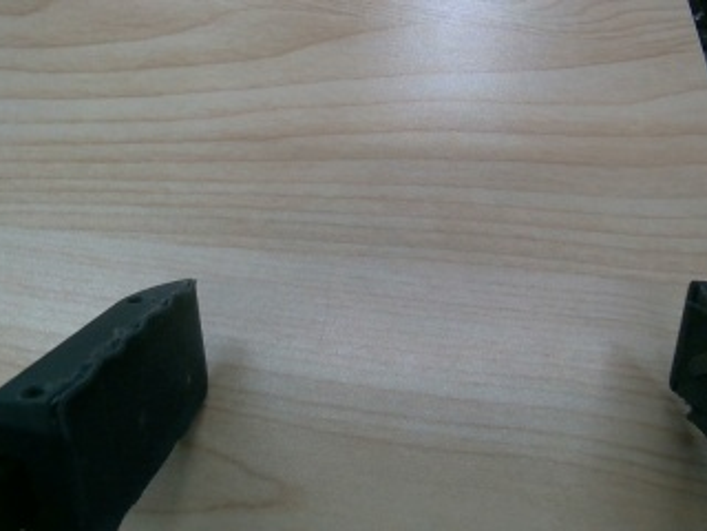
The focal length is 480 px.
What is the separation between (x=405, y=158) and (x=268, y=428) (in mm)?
72

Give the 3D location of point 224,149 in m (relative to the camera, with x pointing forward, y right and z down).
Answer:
(0.128, -0.033, -0.030)

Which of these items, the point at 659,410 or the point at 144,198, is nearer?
the point at 659,410

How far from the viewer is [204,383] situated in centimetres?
9.8

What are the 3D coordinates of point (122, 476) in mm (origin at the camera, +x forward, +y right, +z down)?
(66, -30, 28)

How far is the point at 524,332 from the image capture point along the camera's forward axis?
3.93 inches

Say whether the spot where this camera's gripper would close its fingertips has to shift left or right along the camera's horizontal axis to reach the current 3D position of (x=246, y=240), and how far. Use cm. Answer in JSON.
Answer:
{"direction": "left", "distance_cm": 4.4}

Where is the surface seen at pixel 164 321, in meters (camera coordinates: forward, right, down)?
(0.075, -0.028, 0.009)

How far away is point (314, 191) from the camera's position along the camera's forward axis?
0.393 ft

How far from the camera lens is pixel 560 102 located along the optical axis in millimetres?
130

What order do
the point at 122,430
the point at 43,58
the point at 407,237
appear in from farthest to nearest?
the point at 43,58
the point at 407,237
the point at 122,430

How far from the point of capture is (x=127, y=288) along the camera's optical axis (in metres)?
0.110

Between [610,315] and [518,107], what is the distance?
0.063 m

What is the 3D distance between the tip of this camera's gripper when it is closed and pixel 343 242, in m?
0.024

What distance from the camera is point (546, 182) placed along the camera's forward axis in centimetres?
11.8

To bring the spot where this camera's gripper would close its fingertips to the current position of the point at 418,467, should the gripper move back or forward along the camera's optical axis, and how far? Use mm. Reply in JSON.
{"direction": "back", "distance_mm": 22}

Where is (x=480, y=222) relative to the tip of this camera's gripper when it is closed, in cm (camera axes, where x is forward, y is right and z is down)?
(0.2, 1.2, -1.7)

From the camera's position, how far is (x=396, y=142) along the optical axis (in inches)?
4.96

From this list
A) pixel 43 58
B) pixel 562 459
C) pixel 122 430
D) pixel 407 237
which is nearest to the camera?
pixel 122 430

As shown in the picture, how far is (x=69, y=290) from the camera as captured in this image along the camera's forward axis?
0.364 feet

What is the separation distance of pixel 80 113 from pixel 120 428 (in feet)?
0.337

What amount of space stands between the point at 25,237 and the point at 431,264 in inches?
3.72

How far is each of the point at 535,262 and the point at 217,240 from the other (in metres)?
0.074

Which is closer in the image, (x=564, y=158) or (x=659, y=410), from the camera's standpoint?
(x=659, y=410)

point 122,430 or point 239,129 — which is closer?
point 122,430

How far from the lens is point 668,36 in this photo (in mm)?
141
